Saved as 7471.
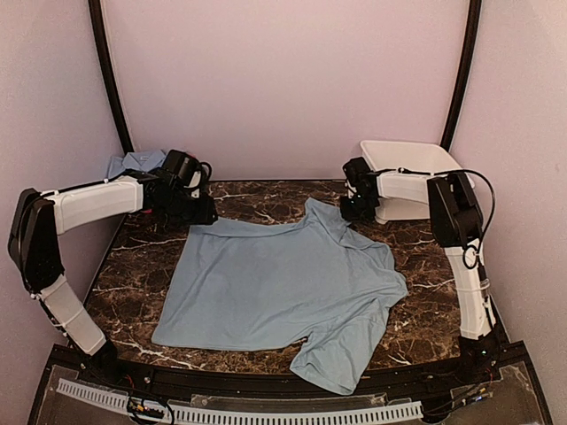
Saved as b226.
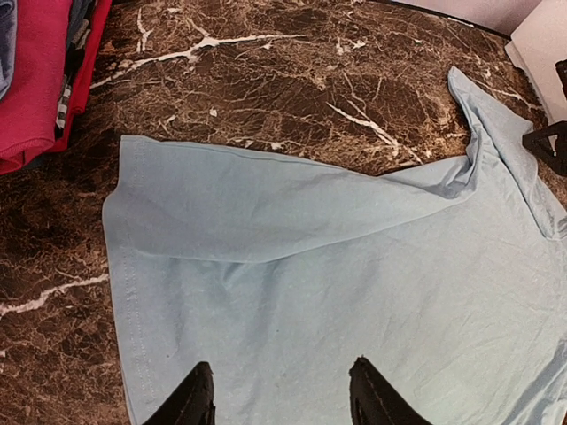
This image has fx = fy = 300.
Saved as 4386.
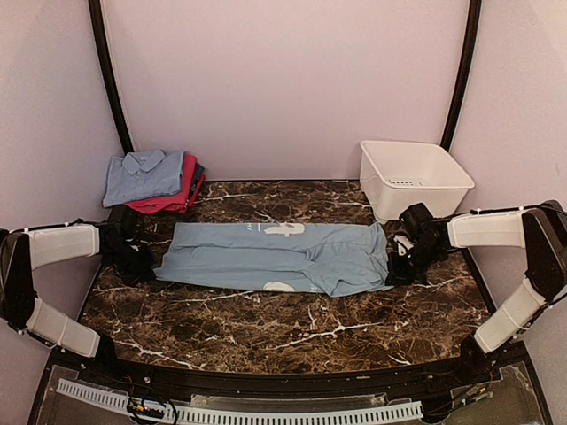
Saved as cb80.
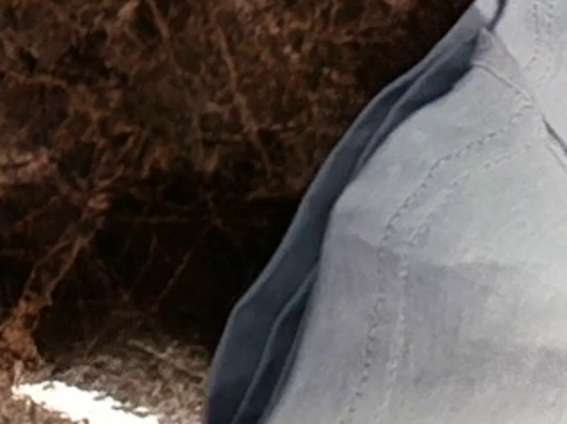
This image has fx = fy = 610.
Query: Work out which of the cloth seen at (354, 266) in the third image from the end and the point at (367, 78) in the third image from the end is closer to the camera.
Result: Closer: the cloth seen at (354, 266) in the third image from the end
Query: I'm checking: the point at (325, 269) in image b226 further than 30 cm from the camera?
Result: no
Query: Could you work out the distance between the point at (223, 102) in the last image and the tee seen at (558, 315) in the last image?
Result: I get 11.0 cm.
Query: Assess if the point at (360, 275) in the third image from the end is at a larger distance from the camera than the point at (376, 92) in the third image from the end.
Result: no
